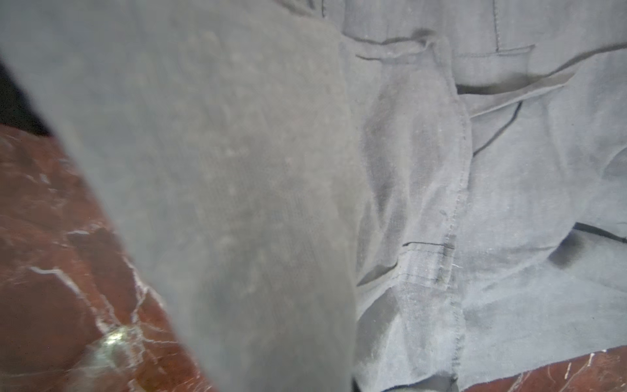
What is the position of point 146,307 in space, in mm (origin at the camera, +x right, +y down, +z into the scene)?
(-122, 78, 162)

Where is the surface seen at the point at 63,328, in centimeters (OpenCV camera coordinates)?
(-18.3, 9.2, 16.2)

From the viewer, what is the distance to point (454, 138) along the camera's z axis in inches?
5.44

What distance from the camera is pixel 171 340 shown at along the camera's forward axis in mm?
167

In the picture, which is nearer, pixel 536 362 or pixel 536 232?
pixel 536 232

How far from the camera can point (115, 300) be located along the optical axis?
160mm

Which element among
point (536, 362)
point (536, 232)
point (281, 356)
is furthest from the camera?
point (536, 362)

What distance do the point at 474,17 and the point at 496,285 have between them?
171 mm

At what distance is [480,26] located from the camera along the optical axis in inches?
5.22

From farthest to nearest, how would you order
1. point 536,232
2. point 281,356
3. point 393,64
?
point 536,232, point 393,64, point 281,356

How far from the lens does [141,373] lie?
0.560ft

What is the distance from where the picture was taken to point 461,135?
5.45 inches

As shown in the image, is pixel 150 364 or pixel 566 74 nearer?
pixel 566 74

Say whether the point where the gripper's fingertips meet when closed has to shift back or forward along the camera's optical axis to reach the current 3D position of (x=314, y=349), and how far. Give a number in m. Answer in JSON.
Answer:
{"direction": "back", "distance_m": 0.025}

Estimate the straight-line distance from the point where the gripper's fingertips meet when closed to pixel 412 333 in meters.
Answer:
0.109

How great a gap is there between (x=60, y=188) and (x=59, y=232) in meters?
0.029

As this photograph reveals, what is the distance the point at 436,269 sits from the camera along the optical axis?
15.3 cm

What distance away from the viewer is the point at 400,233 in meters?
0.145

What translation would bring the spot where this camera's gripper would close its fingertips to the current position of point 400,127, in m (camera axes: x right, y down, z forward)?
(0.055, -0.089, 0.040)

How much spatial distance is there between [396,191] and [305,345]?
0.099 metres

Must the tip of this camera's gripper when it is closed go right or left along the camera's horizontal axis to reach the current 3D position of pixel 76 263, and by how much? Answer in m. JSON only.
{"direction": "left", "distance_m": 0.165}

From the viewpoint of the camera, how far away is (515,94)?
0.140m

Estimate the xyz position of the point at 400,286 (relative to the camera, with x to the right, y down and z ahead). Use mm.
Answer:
(63, 61, 157)

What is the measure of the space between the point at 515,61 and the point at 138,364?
33.0 cm

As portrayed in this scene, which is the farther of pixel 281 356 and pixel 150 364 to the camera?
pixel 150 364

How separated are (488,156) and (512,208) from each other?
1.49 inches
